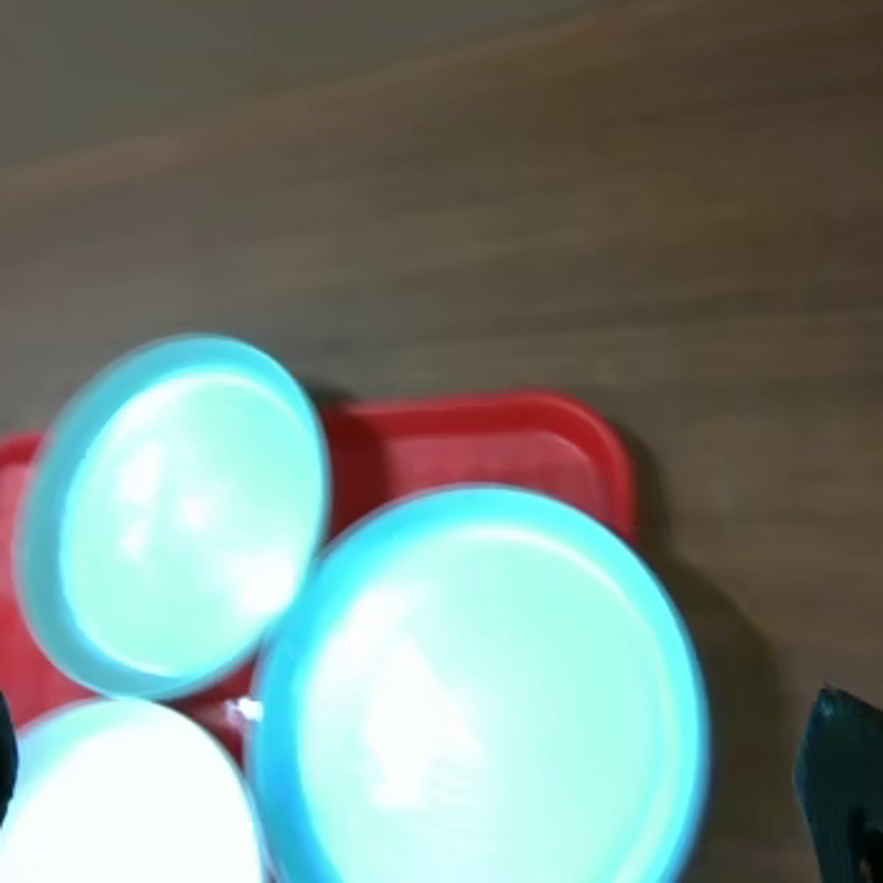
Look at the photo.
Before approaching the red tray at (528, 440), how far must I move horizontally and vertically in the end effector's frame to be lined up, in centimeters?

Move 5 centimeters right and 9 centimeters down.

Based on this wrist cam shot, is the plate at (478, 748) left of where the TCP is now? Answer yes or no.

no

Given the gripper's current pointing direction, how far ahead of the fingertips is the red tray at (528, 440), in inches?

Around 11 inches to go.

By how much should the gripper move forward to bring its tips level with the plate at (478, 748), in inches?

The plate at (478, 748): 7 inches.

